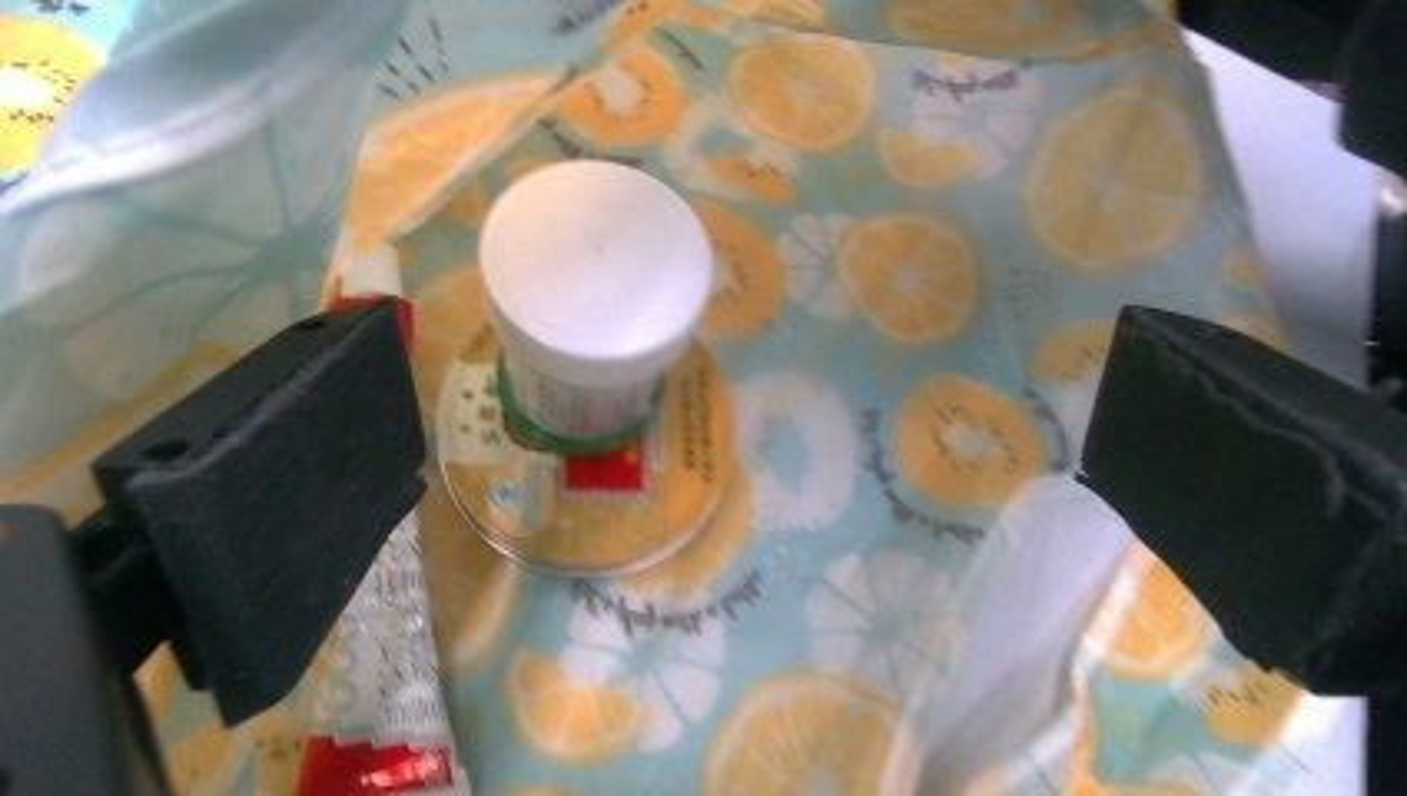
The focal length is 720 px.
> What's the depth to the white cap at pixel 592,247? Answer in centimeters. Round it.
13 cm
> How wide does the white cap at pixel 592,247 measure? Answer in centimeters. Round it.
4 cm
